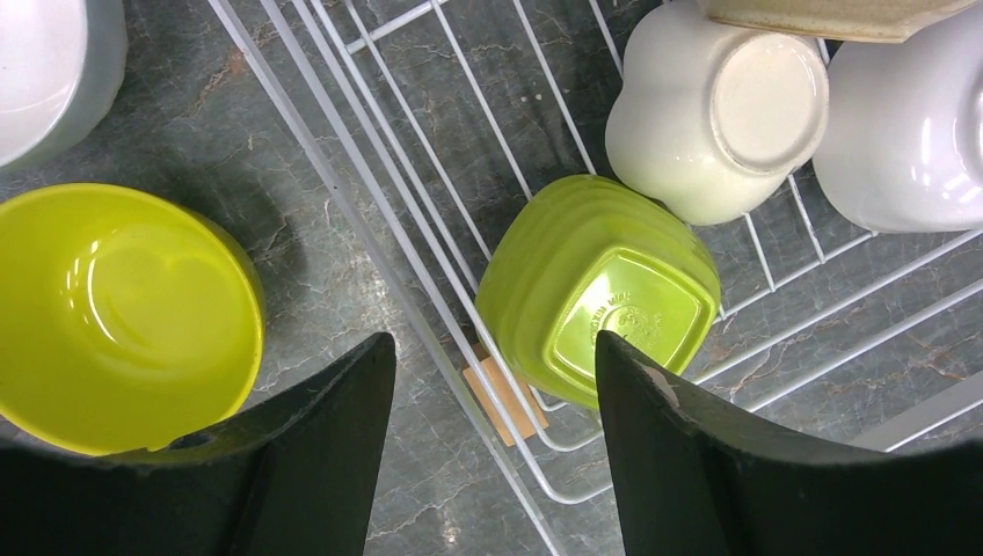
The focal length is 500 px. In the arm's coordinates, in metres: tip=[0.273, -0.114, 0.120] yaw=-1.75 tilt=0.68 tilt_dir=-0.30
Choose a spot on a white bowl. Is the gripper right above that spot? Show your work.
White bowl: at (80, 78)
Spot straight below the gripper: (478, 285)
Offset right in the picture ≈ -0.128 m
Offset up in the picture ≈ 0.080 m
Picture right, in the arm's axes = (cos(yaw), sin(yaw)) = (cos(-1.75), sin(-1.75)) = (-0.178, -0.984)
Picture up, in the arm's axes = (-sin(yaw), cos(yaw)) = (0.984, -0.178)
Move = offset right × picture right + offset up × picture up = -0.128 × (-0.178, -0.984) + 0.080 × (0.984, -0.178) = (0.102, 0.112) m
New position = tip + move = (0.273, -0.114) + (0.102, 0.112) = (0.375, -0.002) m
Distance to move = √(0.102² + 0.112²) = 0.151 m
Lined up (within 0.02 m)? 0.151 ≥ 0.02, so no
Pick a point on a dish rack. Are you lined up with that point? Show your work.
Dish rack: at (326, 51)
Spot straight below the gripper: (478, 285)
Offset right in the picture ≈ -0.064 m
Offset up in the picture ≈ 0.103 m
Picture right, in the arm's axes = (cos(yaw), sin(yaw)) = (cos(-1.75), sin(-1.75)) = (-0.178, -0.984)
Picture up, in the arm's axes = (-sin(yaw), cos(yaw)) = (0.984, -0.178)
Move = offset right × picture right + offset up × picture up = -0.064 × (-0.178, -0.984) + 0.103 × (0.984, -0.178) = (0.113, 0.045) m
New position = tip + move = (0.273, -0.114) + (0.113, 0.045) = (0.386, -0.069) m
Distance to move = √(0.113² + 0.045²) = 0.122 m
Lined up (within 0.02 m)? 0.122 ≥ 0.02, so no
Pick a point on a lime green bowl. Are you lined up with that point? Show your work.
Lime green bowl: at (598, 266)
Spot straight below the gripper: (478, 285)
Offset right in the picture ≈ 0.043 m
Offset up in the picture ≈ 0.015 m
Picture right, in the arm's axes = (cos(yaw), sin(yaw)) = (cos(-1.75), sin(-1.75)) = (-0.178, -0.984)
Picture up, in the arm's axes = (-sin(yaw), cos(yaw)) = (0.984, -0.178)
Move = offset right × picture right + offset up × picture up = 0.043 × (-0.178, -0.984) + 0.015 × (0.984, -0.178) = (0.007, -0.045) m
New position = tip + move = (0.273, -0.114) + (0.007, -0.045) = (0.280, -0.159) m
Distance to move = √(0.007² + (-0.045)²) = 0.046 m
Lined up (within 0.02 m)? 0.046 ≥ 0.02, so no
